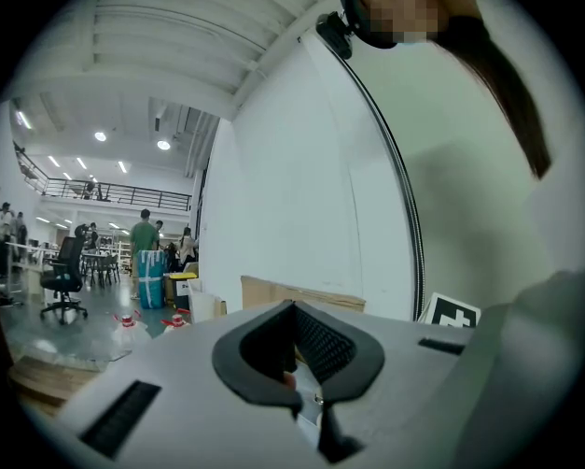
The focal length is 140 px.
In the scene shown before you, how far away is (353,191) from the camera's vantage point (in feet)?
0.947

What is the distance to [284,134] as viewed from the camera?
53.3 centimetres

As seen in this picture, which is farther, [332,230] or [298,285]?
[298,285]

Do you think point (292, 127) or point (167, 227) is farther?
point (167, 227)

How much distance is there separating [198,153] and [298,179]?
6.473 m

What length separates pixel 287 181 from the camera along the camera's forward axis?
0.477 metres

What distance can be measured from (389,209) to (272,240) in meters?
0.385

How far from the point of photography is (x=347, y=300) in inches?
10.25

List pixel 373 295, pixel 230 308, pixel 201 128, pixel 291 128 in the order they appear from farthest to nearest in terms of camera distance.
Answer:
pixel 201 128
pixel 230 308
pixel 291 128
pixel 373 295

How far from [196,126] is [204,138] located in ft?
1.840

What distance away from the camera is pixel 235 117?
1338 millimetres

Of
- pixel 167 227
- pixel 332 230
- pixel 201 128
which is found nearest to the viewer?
pixel 332 230

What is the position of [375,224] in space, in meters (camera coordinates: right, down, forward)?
(0.159, -0.019, 0.247)

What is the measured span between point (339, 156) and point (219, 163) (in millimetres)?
1616

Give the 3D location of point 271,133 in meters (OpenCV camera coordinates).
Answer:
(-0.104, -0.513, 0.618)

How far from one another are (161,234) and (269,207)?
250.51 inches

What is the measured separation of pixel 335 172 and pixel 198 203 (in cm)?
587.4

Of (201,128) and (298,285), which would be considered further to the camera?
(201,128)

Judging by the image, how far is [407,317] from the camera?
0.185m

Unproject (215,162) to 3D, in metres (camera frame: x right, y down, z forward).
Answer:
(-1.044, -0.988, 1.661)

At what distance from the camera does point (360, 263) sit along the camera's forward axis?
0.866ft

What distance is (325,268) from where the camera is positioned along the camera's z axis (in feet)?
1.088

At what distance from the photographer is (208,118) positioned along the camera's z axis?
363.0cm
